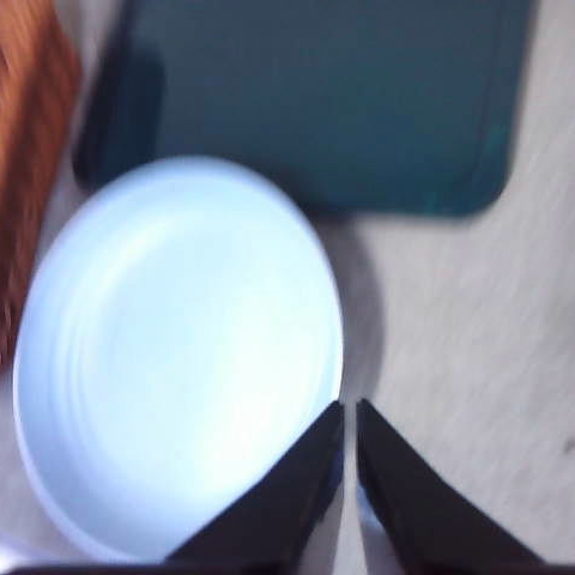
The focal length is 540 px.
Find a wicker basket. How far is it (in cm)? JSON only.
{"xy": [32, 65], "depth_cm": 30.1}
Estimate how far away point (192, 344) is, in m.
0.290
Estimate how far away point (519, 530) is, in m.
0.215
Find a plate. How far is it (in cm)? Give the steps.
Pixel: (179, 353)
Endpoints: (31, 483), (300, 214)
Apparent size = sqrt((300 - 31)**2 + (483 - 214)**2) = 380 px
Real size ~ 19.5 cm
Depth = focal length * real size / apparent size = 540 * 19.5 / 380 = 27.7 cm
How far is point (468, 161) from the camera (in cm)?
24.6
